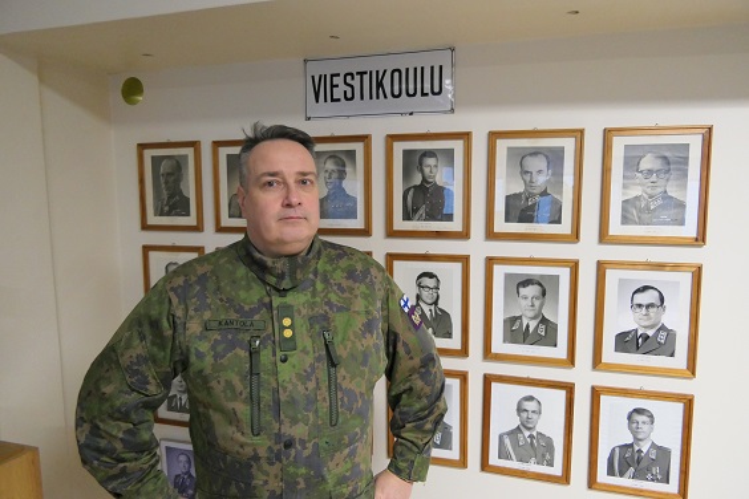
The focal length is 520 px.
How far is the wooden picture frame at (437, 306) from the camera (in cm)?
173.0
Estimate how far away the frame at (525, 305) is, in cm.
163.9
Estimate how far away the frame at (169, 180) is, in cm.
196.3
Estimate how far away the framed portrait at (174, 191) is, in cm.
196.3
